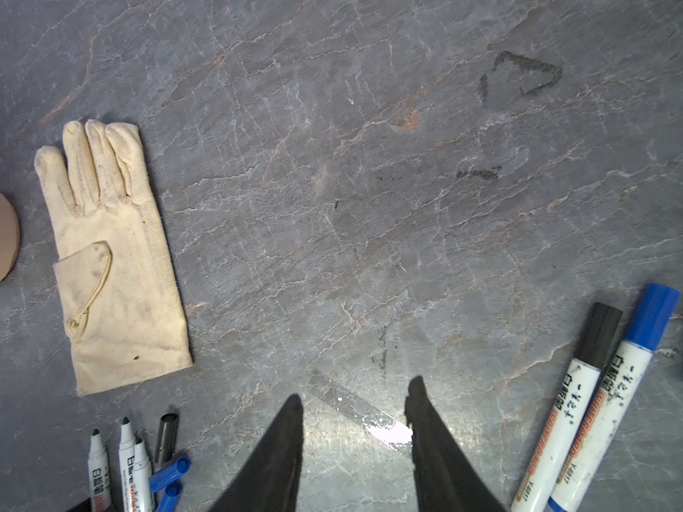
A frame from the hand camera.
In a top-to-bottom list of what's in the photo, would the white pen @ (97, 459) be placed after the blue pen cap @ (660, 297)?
yes
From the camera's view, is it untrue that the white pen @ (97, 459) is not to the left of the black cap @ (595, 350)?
yes
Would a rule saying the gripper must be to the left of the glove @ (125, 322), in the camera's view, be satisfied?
no
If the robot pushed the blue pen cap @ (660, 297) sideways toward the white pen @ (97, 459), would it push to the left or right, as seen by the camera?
left
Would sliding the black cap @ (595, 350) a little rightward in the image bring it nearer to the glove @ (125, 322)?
no
